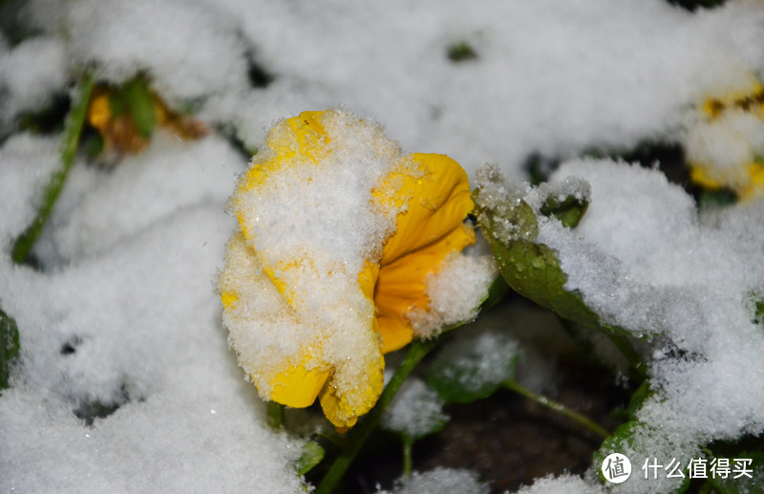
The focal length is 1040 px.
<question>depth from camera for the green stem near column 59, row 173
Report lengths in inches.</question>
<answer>8.3</answer>
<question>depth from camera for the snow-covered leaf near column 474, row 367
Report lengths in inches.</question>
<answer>7.6</answer>
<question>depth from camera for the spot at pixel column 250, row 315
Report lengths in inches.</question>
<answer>6.3</answer>
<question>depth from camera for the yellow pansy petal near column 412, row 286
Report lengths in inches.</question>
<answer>7.0</answer>
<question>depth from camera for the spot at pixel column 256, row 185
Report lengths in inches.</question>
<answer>6.2</answer>
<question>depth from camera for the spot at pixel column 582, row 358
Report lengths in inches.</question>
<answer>7.9</answer>
